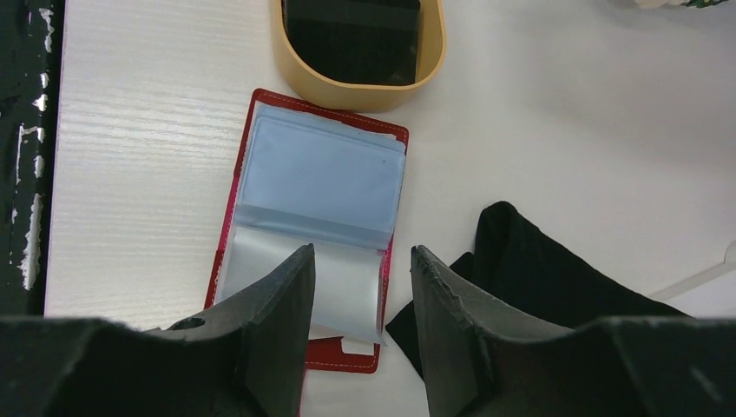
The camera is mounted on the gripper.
- Mirror this picture across its horizontal midline: is the black cloth at pixel (522, 267) now right or left of centre?
= right
- If you guide a person facing the camera toward the black cloth at pixel (522, 267) by clock directions, with 12 straight ahead, is it closer to 3 o'clock or 9 o'clock?
= 9 o'clock
